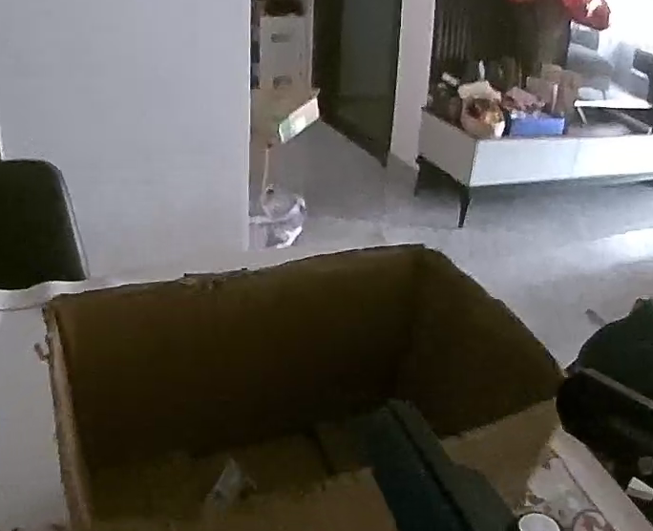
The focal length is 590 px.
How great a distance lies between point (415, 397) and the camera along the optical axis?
40.1 cm

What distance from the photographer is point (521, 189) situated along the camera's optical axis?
2.552m

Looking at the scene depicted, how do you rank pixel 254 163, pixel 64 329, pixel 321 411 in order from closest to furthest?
pixel 64 329 → pixel 321 411 → pixel 254 163

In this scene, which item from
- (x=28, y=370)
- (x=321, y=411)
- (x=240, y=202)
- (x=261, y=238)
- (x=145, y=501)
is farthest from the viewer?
(x=261, y=238)

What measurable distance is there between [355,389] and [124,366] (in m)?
0.166

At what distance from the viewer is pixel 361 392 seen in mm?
411

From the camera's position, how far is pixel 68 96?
115.6 centimetres

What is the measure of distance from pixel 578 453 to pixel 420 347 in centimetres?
17.8

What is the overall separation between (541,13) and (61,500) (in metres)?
2.669

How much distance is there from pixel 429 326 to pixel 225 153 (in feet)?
3.684

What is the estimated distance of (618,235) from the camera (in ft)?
8.501

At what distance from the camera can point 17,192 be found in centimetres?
54.5

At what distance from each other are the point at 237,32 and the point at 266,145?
648mm

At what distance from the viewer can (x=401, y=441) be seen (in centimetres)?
10.6

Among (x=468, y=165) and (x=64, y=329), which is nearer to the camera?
(x=64, y=329)

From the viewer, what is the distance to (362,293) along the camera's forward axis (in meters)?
0.362

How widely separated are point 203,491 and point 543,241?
2.333 metres

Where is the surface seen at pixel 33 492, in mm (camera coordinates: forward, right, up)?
(340, -189, -157)

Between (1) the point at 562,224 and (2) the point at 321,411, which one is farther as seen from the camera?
(1) the point at 562,224

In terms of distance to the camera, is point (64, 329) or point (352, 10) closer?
point (64, 329)

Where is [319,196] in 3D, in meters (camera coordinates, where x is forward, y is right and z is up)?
(2.559, -0.028, 0.299)

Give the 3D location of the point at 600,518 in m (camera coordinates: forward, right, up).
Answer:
(0.378, 0.216, -0.182)

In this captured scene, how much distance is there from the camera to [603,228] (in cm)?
262.0
